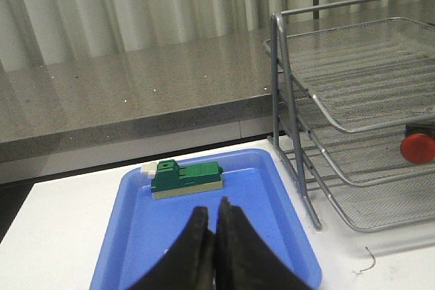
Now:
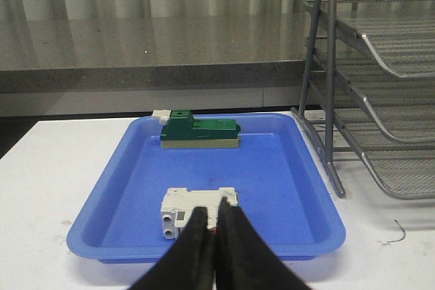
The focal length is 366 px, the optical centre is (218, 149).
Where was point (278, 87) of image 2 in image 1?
[252, 120]
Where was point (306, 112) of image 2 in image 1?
[280, 139]
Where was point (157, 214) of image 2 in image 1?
hidden
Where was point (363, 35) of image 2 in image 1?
[313, 96]
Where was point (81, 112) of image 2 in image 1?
[74, 168]
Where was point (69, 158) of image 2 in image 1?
[70, 221]
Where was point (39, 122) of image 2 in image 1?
[35, 185]
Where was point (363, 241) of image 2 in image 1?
[339, 272]
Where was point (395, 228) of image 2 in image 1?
[366, 255]
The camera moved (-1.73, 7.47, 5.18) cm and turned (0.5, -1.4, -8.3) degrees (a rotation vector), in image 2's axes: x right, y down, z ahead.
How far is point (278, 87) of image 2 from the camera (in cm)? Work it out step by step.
In image 1: (252, 120)
Lens distortion: small
Without the rotation = (252, 120) rotated by (-0.5, 1.4, 8.3) degrees = (265, 129)
Parallax in y = 129 - 87 = 42 px
Pixels from centre = 129 - 149 = -20 px
Depth = (focal length * move down - pixels from centre * move ahead) / parallax = (366 * 7.47 - (-20) * 5.18) / 42 = (2734.02 - (-103.6)) / 42 = 2837.62 / 42 = 67.6 cm
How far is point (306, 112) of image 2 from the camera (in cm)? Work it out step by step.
In image 1: (280, 139)
Lens distortion: small
Without the rotation = (280, 139) rotated by (-0.5, 1.4, 8.3) degrees = (290, 152)
Parallax in y = 152 - 112 = 40 px
Pixels from centre = 152 - 149 = 3 px
Depth = (focal length * move down - pixels from centre * move ahead) / parallax = (366 * 7.47 - 3 * 5.18) / 40 = (2734.02 - 15.54) / 40 = 2718.48 / 40 = 68.0 cm
